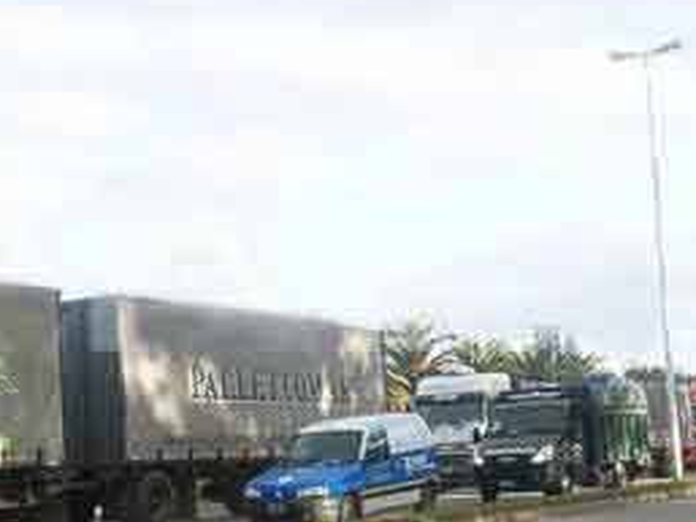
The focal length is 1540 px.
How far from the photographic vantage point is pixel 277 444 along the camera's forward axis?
93.3 feet

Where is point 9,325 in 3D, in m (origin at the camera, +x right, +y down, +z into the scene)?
(-4.95, 0.95, 22.21)

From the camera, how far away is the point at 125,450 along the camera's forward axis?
24441 mm

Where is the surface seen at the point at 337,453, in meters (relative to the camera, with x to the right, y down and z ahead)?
(-0.17, 2.97, 23.68)

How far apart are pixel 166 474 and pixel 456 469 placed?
26.9 ft

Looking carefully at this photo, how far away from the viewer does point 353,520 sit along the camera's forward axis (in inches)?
872

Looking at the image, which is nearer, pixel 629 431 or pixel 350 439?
pixel 350 439

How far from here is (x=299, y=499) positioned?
72.9 feet

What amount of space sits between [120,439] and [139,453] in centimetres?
50

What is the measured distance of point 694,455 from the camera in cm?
4811

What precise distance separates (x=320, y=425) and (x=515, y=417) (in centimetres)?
947

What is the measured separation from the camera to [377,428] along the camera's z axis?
24.3m

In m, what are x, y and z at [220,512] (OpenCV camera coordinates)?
(-2.57, 5.09, 30.81)

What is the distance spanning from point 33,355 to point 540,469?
41.9ft

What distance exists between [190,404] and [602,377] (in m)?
13.2

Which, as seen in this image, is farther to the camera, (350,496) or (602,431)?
(602,431)

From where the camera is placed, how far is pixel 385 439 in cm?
2426

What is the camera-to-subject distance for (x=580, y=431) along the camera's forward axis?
111 feet

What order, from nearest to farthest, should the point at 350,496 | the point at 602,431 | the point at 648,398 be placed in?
the point at 350,496 < the point at 602,431 < the point at 648,398

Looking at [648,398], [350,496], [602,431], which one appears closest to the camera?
[350,496]

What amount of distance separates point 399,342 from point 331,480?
42.0 meters

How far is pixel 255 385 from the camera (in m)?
28.0
